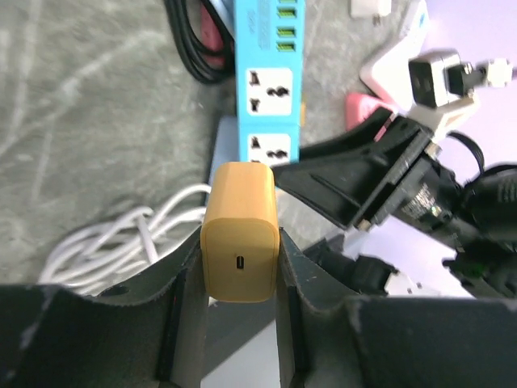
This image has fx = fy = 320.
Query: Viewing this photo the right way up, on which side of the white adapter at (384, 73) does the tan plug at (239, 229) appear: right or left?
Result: left
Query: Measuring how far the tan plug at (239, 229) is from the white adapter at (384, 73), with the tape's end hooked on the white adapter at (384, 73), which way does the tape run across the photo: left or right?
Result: left
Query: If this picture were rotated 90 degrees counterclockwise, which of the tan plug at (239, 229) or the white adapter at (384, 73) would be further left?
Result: the white adapter
